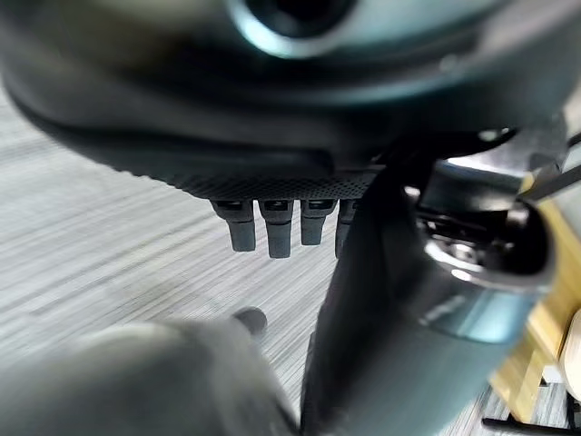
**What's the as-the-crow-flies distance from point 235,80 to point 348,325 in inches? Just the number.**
2.3

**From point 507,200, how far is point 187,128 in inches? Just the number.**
2.7

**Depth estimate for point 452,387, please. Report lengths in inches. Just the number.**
2.4

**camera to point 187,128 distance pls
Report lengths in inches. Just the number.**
2.4

